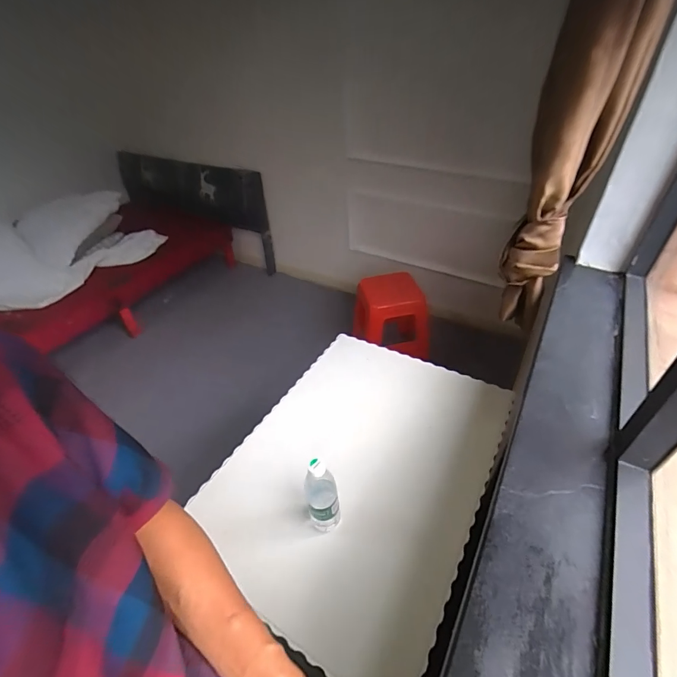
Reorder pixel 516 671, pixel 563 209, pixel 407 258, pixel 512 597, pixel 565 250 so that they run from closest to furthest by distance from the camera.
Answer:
pixel 516 671
pixel 512 597
pixel 563 209
pixel 565 250
pixel 407 258

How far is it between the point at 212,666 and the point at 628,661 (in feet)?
1.415

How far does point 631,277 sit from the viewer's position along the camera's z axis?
0.932m

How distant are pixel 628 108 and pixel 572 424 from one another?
1.953 feet

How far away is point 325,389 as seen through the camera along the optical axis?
1.159 metres

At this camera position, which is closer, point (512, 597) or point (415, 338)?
point (512, 597)

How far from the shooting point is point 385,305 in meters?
1.723

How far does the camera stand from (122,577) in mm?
266

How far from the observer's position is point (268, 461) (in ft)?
3.327

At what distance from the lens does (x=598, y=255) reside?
973mm

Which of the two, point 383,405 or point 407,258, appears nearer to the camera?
point 383,405

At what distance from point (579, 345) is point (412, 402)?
467 mm

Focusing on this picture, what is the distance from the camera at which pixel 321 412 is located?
1107 millimetres

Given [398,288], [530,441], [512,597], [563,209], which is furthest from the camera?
[398,288]

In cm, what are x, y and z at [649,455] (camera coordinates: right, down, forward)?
(44.7, 16.8, 53.3)

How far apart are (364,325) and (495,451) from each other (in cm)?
100.8

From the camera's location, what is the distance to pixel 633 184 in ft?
2.822

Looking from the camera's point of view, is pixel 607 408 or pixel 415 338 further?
pixel 415 338

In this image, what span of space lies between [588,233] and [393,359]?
0.632 metres

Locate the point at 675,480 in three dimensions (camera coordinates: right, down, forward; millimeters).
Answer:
(524, 221, 576)

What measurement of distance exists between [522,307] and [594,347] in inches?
12.62

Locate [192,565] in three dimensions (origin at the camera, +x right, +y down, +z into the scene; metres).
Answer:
(-0.147, 0.230, 0.375)

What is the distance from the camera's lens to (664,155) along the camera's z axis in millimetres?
801
